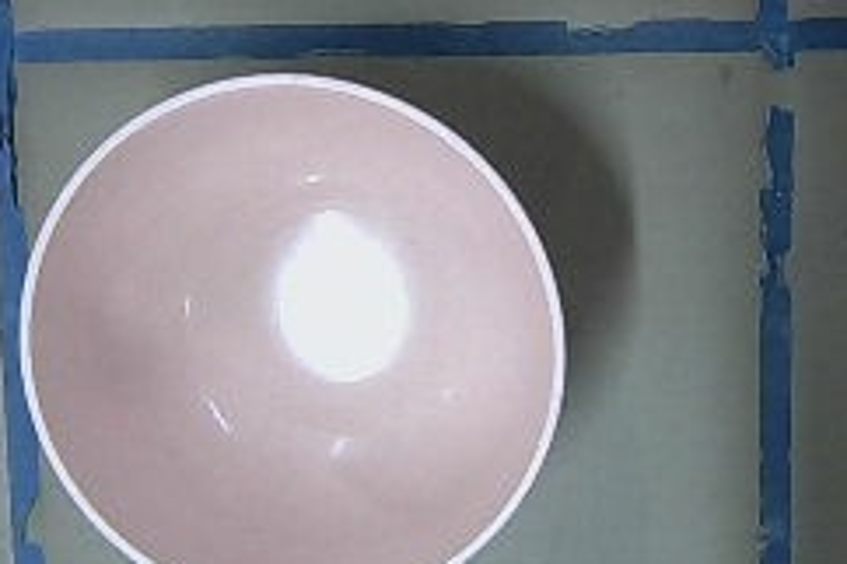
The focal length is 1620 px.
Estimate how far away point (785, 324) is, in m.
0.502
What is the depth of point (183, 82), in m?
0.497
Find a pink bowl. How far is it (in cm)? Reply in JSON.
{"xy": [292, 313], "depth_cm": 49.8}
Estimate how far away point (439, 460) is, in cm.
49.2
